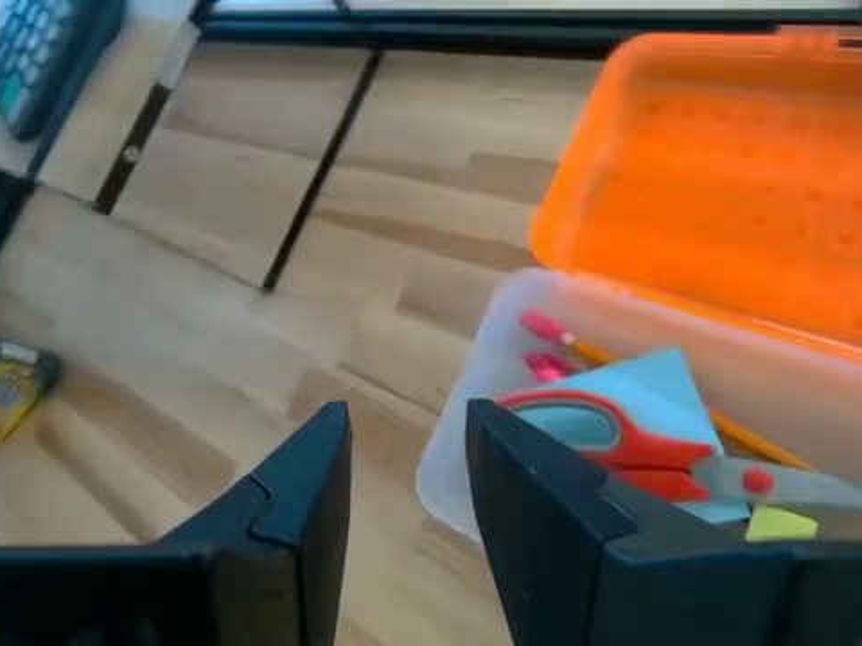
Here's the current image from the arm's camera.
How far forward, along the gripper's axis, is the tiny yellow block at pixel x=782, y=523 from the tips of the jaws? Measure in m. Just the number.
0.091
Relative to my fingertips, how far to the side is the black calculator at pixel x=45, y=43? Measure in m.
0.199 left
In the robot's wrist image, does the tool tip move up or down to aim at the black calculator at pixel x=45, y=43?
up
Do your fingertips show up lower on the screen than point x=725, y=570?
no
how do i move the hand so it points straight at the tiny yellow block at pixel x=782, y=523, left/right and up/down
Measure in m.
0.155 right / 0.098 down
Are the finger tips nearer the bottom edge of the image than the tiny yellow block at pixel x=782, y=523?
no
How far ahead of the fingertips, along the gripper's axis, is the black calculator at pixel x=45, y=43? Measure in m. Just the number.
0.282
